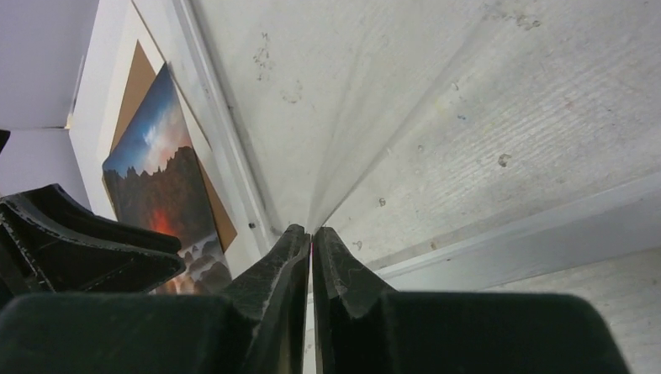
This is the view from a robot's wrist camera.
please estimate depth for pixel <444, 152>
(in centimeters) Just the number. 20.4
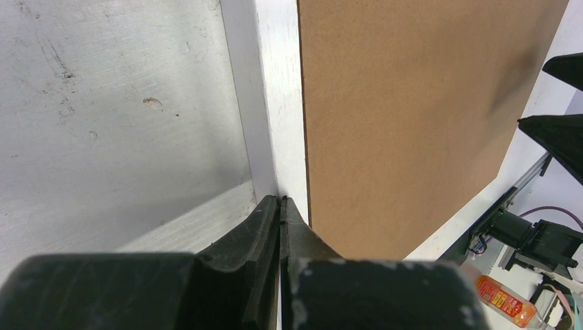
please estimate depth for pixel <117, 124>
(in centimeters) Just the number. 11.0
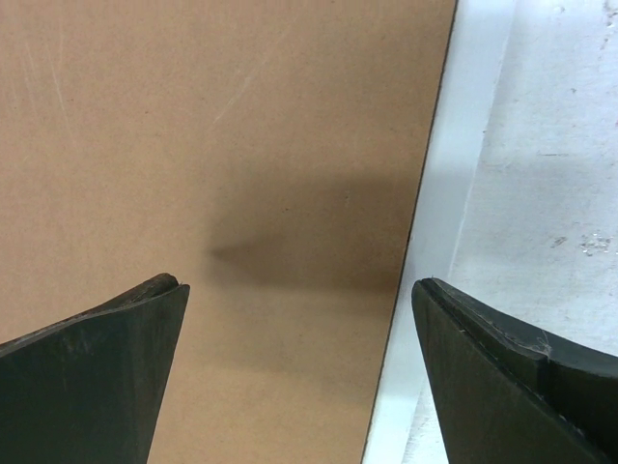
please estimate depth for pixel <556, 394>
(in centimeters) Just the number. 6.6
